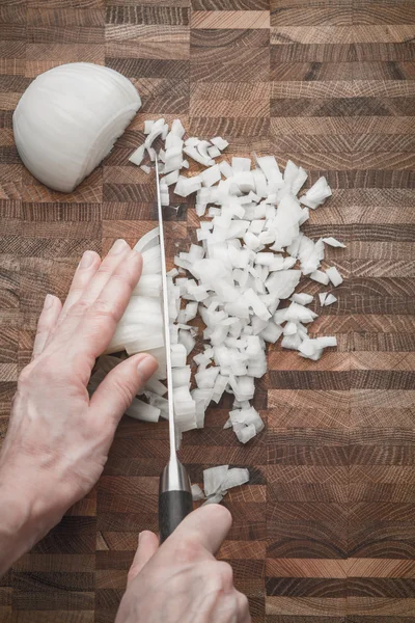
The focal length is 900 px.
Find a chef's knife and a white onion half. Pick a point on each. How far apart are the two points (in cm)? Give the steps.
Chef's knife: pixel (174, 467), depth ≈ 53.5 cm
White onion half: pixel (72, 122), depth ≈ 60.9 cm
Offset across the image ≈ 23.1 cm
Depth offset = 60.9 - 53.5 = 7.4 cm
Total distance = sqrt(offset across the image^2 + depth offset^2) = sqrt(23.1^2 + 7.4^2) = 24.3 cm
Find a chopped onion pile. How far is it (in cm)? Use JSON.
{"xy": [225, 280], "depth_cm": 62.2}
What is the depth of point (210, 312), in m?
0.62
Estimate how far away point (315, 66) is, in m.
0.63
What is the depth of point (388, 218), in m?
0.63
